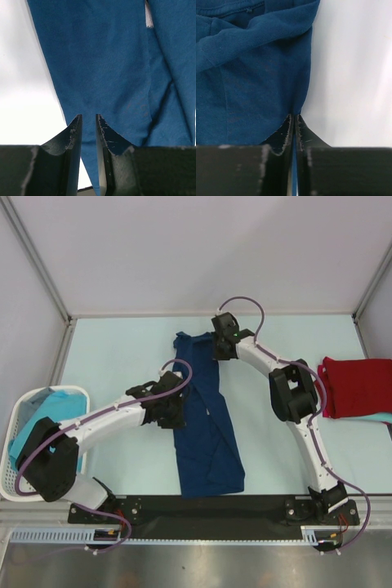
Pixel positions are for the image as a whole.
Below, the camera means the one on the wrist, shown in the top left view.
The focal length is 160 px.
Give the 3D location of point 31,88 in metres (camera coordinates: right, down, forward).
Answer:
(-0.078, -0.011, 0.180)

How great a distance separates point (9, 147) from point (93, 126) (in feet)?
0.62

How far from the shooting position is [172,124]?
251mm

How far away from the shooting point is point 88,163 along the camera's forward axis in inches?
9.61

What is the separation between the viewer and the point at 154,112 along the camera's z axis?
0.23 meters

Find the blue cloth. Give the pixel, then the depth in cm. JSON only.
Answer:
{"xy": [113, 61], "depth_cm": 18.7}

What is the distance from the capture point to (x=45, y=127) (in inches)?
8.14

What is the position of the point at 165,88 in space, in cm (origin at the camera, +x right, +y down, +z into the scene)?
(9.4, -1.3, 22.4)

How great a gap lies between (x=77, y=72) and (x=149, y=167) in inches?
6.40

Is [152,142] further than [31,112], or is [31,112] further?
[152,142]

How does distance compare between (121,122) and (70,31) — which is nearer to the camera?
(70,31)

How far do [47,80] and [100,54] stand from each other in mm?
68

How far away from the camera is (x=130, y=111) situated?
0.727 feet

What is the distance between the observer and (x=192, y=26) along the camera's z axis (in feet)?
0.62

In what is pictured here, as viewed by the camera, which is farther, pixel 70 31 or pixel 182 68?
pixel 182 68

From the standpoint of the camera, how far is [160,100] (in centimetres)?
22.9

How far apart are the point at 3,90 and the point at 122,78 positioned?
14.2 centimetres

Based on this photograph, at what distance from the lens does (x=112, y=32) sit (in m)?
0.17
